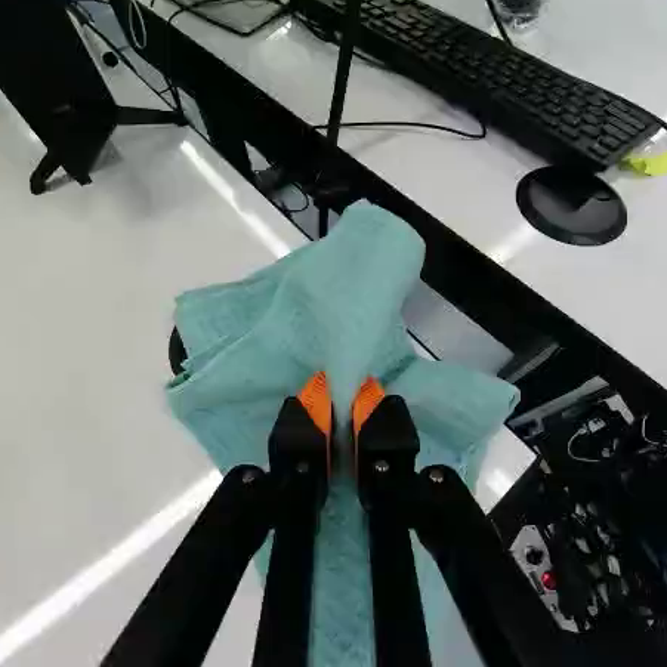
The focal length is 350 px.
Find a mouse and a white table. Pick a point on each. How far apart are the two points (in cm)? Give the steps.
Mouse: pixel (571, 206), depth ≈ 29.3 cm
White table: pixel (17, 327), depth ≈ 25.2 cm
Difference across the image ≈ 43.7 cm
Depth difference = 29.3 - 25.2 = 4.1 cm
Distance = √(difference across the image² + depth difference²) = √(43.7² + 4.1²) = 43.9 cm
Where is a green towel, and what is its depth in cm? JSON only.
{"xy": [363, 290], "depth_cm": 17.5}
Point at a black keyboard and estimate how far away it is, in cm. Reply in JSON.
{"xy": [473, 67], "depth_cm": 34.0}
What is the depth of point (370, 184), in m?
0.319
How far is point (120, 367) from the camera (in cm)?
23.8
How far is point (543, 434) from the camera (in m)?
0.823
